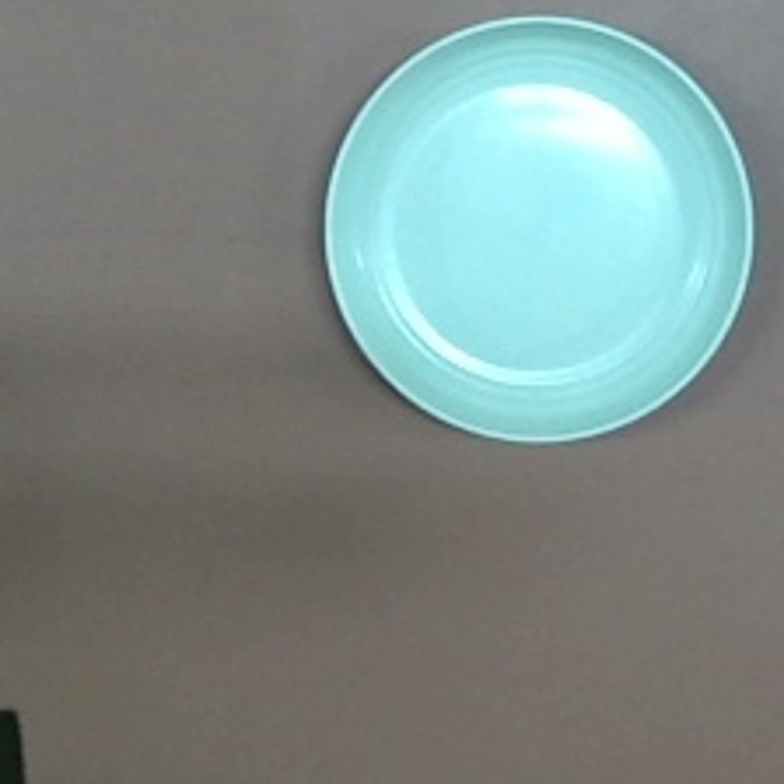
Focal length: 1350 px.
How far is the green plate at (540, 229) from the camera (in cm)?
62.6
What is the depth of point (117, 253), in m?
0.65
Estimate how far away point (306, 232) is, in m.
0.65
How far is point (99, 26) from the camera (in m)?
0.64
